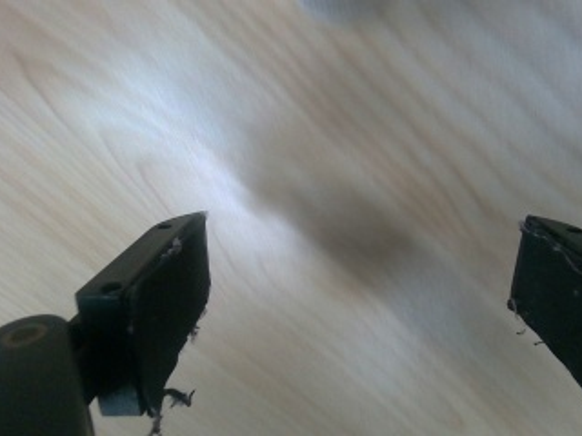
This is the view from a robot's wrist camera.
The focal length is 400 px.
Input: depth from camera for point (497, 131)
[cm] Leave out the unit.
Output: 11.6
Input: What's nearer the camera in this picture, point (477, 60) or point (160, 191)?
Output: point (477, 60)
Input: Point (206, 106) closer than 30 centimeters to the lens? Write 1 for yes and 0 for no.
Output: 1
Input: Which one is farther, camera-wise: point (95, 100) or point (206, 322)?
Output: point (206, 322)
